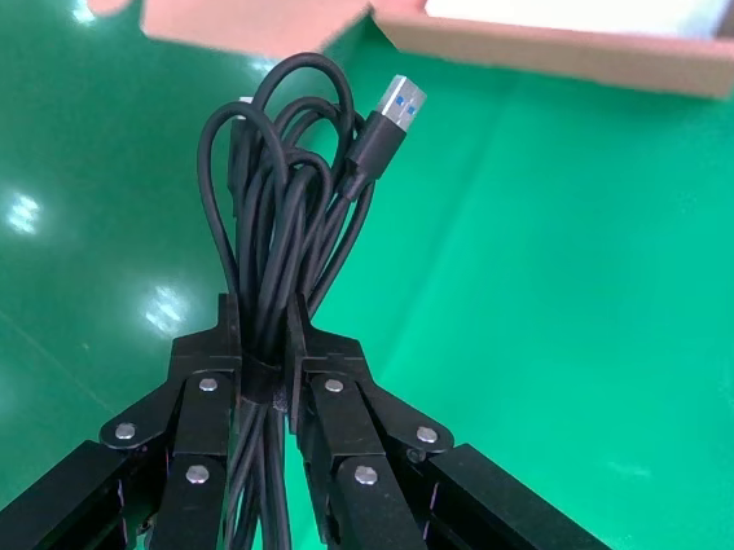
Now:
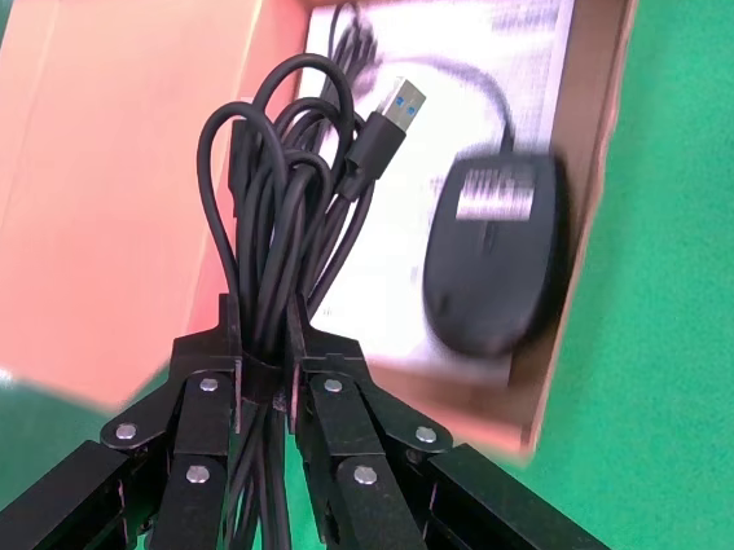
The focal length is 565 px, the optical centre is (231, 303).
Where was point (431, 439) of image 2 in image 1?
on the gripper
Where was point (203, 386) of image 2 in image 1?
on the gripper
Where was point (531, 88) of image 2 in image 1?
out of view
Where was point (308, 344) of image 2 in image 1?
on the gripper
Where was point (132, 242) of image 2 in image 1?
out of view
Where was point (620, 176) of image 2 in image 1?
out of view
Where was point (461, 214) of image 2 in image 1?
out of view
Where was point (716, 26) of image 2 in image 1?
out of view
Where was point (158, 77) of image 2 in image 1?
out of view
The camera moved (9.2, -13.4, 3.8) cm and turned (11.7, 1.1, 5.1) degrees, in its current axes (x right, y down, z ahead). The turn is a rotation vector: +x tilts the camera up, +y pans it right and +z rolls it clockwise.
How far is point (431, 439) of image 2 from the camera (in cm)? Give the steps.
Match in image 1: it moves with the camera, so can't triangulate
Depth ≈ 10.6 cm
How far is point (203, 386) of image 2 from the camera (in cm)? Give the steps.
Match in image 1: it moves with the camera, so can't triangulate
Depth ≈ 12.1 cm
